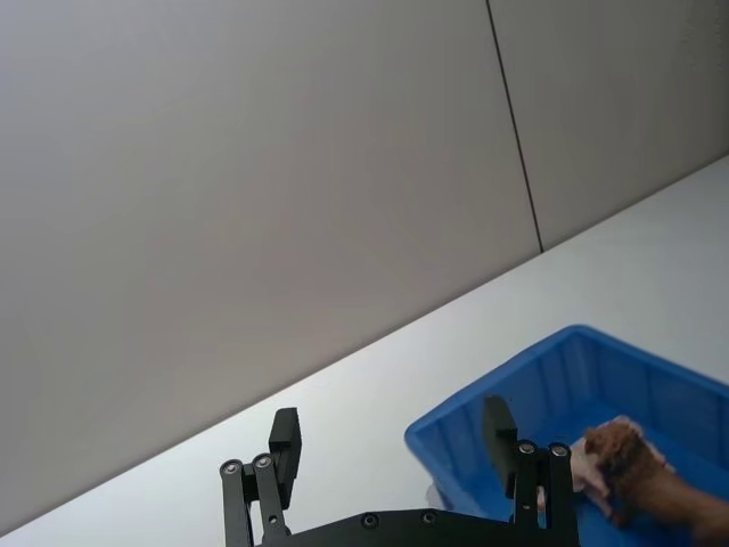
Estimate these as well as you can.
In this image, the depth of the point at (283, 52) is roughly 48.3 cm.
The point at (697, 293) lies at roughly 47.1 cm from the camera.
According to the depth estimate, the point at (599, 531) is 28.6 cm from the camera.
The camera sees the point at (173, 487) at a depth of 46.0 cm.
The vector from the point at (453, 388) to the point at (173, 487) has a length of 30.7 cm.
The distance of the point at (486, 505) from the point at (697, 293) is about 33.4 cm.
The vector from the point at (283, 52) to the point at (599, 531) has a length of 50.8 cm.
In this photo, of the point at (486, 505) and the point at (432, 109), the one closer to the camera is the point at (486, 505).
